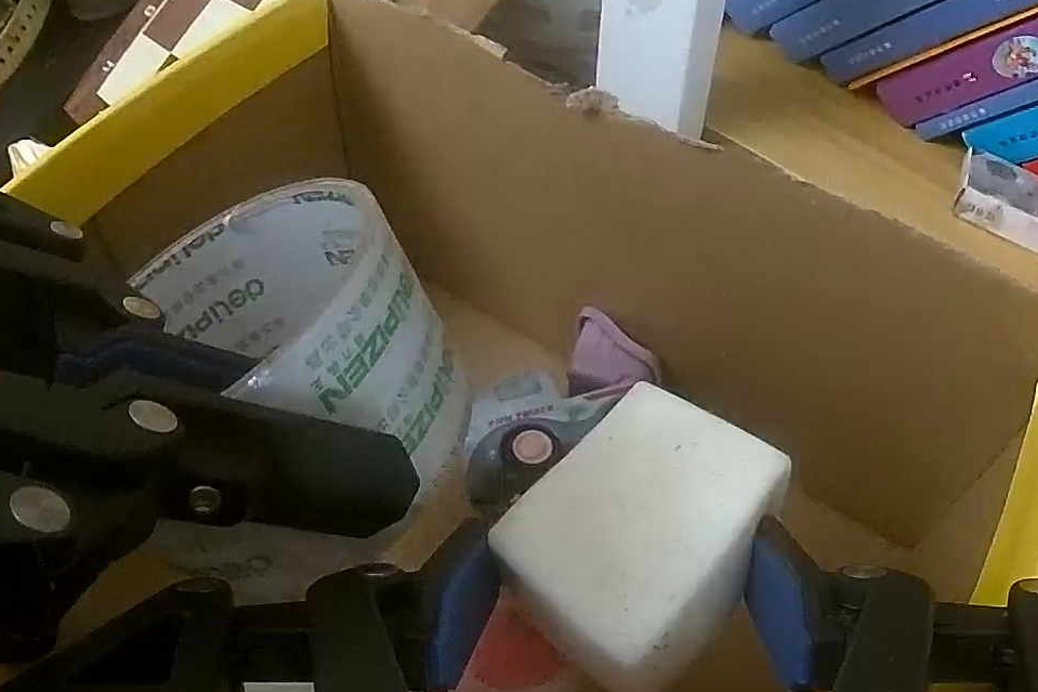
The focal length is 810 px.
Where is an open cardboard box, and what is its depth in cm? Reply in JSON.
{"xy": [754, 273], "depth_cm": 20.3}
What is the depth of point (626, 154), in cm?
20.0
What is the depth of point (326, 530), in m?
0.122
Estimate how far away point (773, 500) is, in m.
0.141
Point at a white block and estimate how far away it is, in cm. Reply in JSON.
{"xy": [646, 527], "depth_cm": 13.6}
